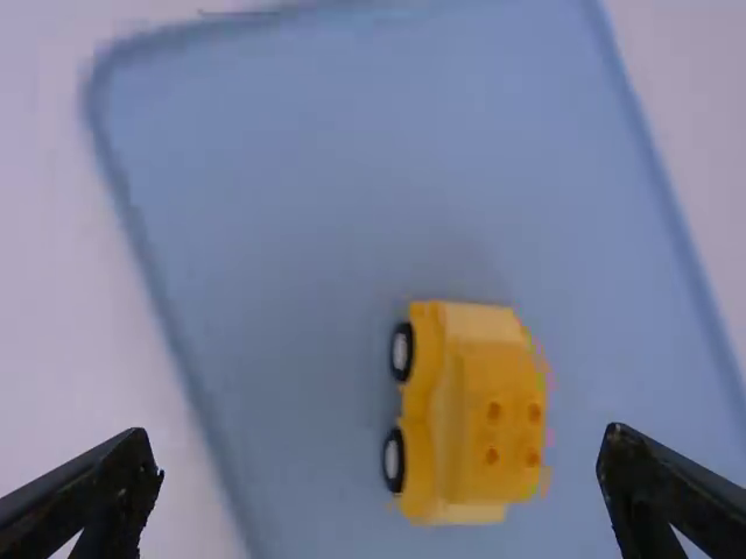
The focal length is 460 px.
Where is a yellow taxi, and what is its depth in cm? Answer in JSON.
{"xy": [466, 424], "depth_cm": 17.0}
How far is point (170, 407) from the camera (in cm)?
19.8
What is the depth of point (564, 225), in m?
0.25
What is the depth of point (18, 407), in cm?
18.5
